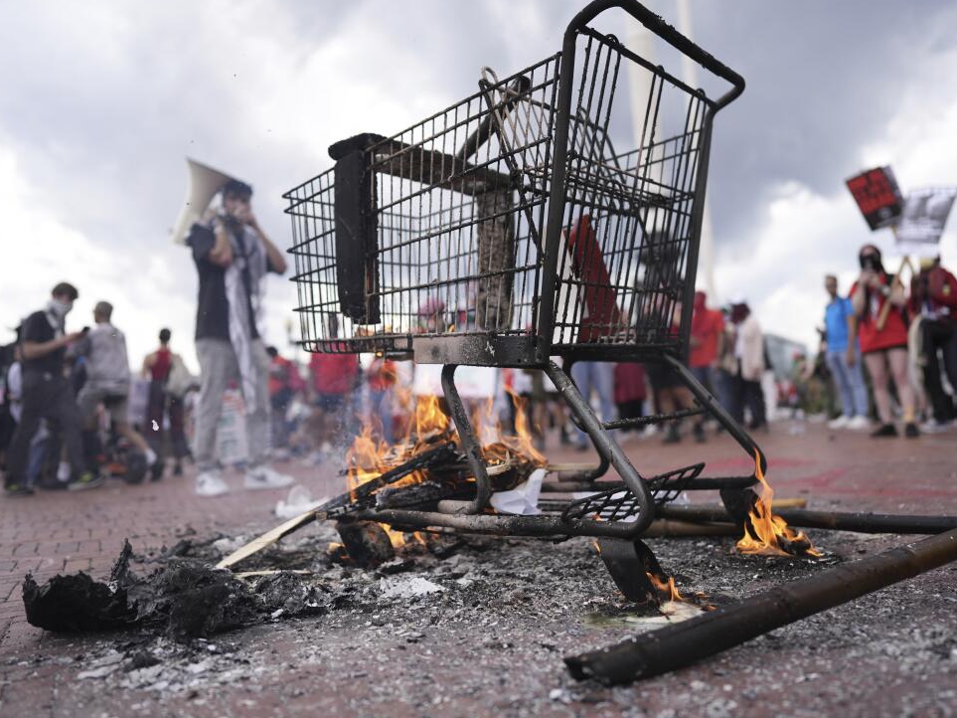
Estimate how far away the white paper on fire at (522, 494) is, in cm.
304.3
